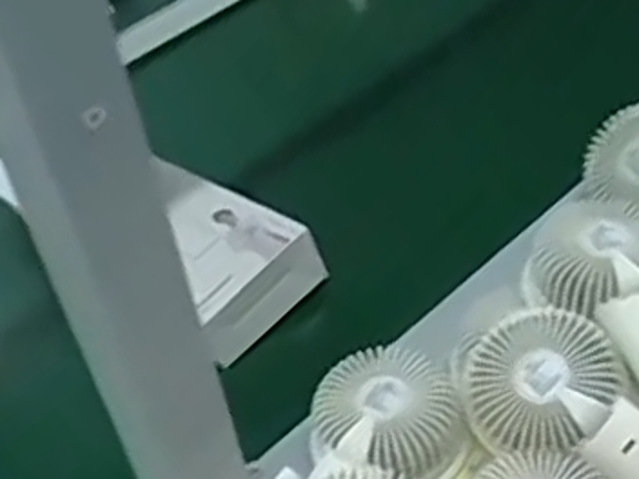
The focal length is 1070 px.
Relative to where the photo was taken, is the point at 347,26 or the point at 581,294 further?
the point at 347,26

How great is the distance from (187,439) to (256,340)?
15.4 cm

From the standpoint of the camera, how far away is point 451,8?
1.77 meters

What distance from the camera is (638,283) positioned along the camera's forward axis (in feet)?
1.89

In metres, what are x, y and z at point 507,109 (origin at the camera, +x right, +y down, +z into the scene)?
(0.324, -0.222, 1.855)

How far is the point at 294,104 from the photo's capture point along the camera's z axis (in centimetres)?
179.6

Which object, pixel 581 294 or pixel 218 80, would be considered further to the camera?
pixel 218 80

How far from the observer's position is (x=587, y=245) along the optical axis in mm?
598

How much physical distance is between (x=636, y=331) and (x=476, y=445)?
0.11m

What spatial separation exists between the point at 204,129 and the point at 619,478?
1.38 meters

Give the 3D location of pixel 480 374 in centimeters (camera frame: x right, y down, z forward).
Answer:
(8.6, 7.2, 56.6)

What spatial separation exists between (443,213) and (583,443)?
1.41 m

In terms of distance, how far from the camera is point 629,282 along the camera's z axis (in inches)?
22.74

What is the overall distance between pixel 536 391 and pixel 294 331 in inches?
8.27

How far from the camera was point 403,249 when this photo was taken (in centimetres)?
197.0

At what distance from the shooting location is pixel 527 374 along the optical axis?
1.811 feet

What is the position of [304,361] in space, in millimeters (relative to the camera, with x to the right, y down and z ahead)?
(-10, 83, 724)

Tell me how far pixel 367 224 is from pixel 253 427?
1.28m

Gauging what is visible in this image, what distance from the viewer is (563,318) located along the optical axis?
0.58 metres

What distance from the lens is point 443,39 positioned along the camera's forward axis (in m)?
1.81
